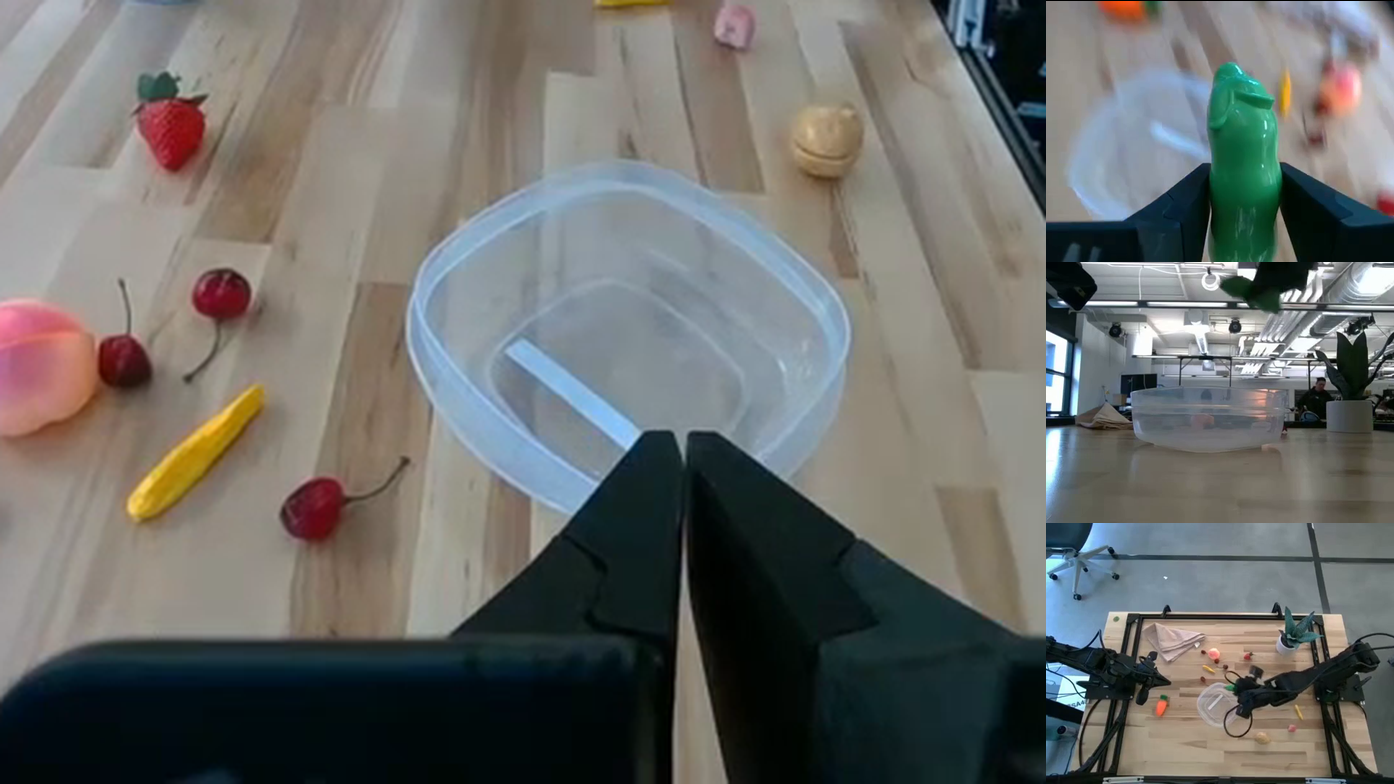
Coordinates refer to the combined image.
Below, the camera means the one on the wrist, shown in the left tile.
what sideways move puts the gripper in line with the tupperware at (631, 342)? 0.5 cm left.
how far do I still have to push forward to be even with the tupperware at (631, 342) 28.5 cm.
